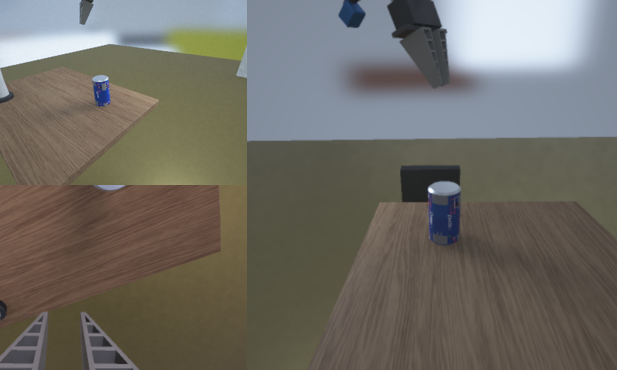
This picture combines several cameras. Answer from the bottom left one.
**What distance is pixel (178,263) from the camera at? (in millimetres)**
Depth: 636 mm.

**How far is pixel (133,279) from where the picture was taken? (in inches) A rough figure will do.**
It's 25 in away.

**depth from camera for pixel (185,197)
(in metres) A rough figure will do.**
Its depth is about 0.50 m.

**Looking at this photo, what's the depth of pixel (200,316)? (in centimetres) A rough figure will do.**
The camera is 252 cm from pixel (200,316).

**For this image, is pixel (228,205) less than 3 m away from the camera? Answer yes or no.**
yes

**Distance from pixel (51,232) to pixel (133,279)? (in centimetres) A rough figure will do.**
About 26 cm.

